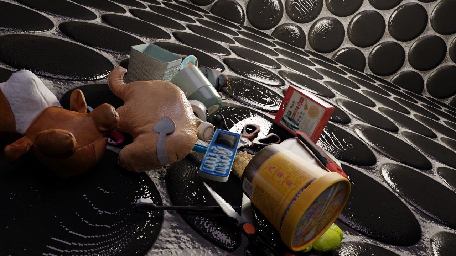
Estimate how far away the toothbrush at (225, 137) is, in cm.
71.4
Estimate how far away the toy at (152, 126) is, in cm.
55.3
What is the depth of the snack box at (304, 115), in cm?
86.5
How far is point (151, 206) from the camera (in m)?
0.47
